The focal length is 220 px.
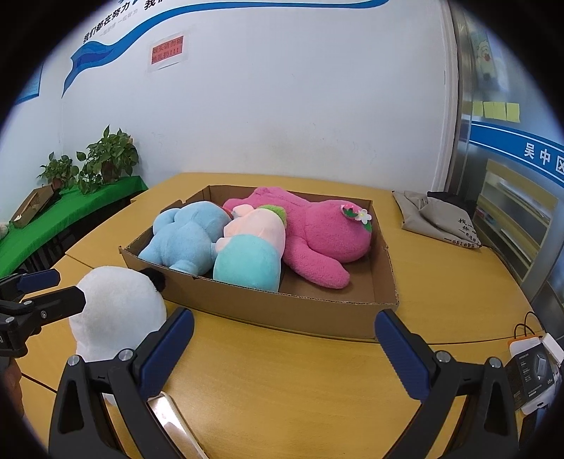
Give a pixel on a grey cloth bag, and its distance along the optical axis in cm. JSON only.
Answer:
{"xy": [437, 219], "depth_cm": 56.0}

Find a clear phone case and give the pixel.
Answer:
(169, 417)

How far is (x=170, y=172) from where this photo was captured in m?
1.085

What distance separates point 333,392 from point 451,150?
1074 millimetres

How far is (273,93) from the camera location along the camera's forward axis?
78.5 centimetres

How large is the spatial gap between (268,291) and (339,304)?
87 mm

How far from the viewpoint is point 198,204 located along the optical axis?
0.392 meters

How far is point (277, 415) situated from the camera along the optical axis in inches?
7.63

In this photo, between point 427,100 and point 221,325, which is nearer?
point 221,325

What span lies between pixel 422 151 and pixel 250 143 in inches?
31.63

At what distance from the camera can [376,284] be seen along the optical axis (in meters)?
0.353

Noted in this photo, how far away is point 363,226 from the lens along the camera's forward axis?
1.191ft

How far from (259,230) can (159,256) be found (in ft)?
0.588

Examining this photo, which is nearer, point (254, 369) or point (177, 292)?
point (254, 369)

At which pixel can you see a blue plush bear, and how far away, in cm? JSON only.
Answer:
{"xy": [183, 240], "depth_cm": 32.8}

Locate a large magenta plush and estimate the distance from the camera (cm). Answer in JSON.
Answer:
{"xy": [324, 230], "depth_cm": 37.6}

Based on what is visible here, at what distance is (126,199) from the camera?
1073mm

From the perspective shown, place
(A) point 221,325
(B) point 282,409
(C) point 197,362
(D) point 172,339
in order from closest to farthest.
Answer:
(D) point 172,339
(B) point 282,409
(C) point 197,362
(A) point 221,325

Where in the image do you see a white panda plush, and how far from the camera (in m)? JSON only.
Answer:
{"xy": [116, 311], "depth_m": 0.186}

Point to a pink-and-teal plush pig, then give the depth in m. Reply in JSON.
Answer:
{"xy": [254, 251], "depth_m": 0.292}

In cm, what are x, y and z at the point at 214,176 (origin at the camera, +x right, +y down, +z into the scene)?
(-33.8, -33.1, 98.0)

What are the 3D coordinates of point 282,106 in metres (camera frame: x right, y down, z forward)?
(-0.007, -0.603, 0.814)

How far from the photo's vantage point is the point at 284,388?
225mm
